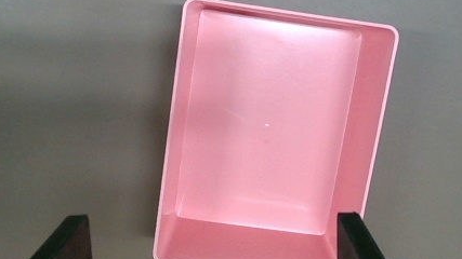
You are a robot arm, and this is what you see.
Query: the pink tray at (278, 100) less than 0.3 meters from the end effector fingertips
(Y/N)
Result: N
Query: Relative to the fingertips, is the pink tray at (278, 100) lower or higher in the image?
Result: higher
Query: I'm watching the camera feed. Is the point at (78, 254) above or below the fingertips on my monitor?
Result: below
